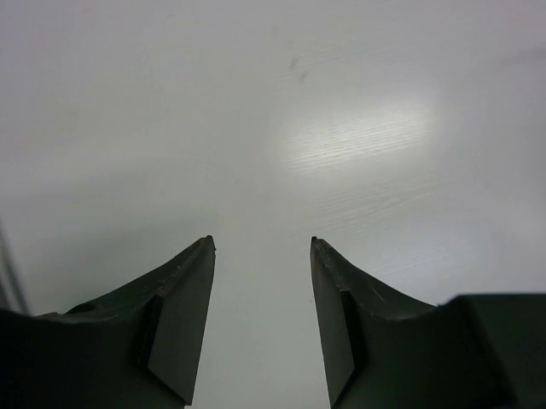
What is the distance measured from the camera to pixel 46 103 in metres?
0.345

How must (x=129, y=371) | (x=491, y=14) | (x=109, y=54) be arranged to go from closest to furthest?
1. (x=129, y=371)
2. (x=109, y=54)
3. (x=491, y=14)

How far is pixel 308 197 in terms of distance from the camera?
38.6 cm

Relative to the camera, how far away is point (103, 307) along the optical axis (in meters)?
0.075

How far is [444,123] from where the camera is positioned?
39.5 centimetres

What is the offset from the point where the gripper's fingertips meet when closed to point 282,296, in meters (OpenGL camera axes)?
(0.014, -0.090, -0.245)

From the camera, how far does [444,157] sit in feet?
1.309

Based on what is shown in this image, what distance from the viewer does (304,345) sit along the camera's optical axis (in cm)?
40.4

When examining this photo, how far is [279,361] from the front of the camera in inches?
15.85

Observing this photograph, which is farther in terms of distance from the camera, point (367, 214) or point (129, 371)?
point (367, 214)

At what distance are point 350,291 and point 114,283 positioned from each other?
355 mm

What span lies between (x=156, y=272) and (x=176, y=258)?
0.45 inches

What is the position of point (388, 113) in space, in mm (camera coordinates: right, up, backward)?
(130, 106, -386)

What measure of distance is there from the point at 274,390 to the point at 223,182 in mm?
260

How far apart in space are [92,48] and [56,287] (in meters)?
0.260

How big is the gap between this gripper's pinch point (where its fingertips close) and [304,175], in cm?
24.2

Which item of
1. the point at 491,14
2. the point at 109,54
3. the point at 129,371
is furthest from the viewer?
the point at 491,14

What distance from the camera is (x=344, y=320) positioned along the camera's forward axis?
7.7 cm

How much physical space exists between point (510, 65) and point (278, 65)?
28.1 cm

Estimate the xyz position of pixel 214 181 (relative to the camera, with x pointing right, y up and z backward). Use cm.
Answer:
(-6.9, 2.6, -37.2)

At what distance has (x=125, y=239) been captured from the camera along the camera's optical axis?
0.368 metres

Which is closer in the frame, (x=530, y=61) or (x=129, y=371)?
(x=129, y=371)

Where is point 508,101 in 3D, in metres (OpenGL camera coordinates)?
(0.281, 0.125, -0.402)

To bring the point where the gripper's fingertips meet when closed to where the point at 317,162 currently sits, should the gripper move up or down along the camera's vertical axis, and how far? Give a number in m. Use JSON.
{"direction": "up", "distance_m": 0.067}

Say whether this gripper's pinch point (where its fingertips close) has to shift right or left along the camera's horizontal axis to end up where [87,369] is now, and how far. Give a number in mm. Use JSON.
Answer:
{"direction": "left", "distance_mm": 25}

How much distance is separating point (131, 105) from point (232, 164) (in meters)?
0.124

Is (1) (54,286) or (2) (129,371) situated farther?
(1) (54,286)
